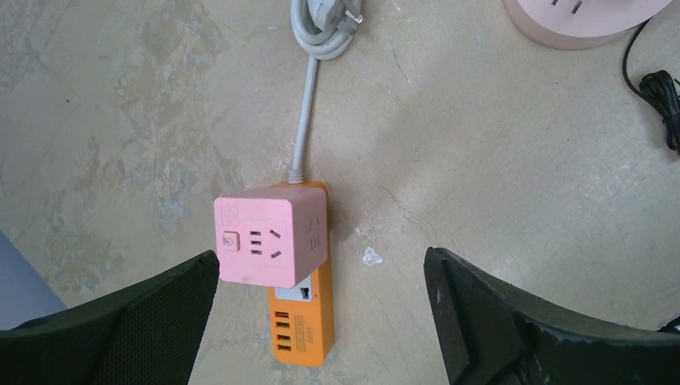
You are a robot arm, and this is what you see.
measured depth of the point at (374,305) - 30.5 cm.
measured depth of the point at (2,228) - 43.5 cm.
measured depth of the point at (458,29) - 25.2 cm.
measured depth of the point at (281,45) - 29.3 cm.
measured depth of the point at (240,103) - 31.2 cm.
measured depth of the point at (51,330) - 6.4 cm.
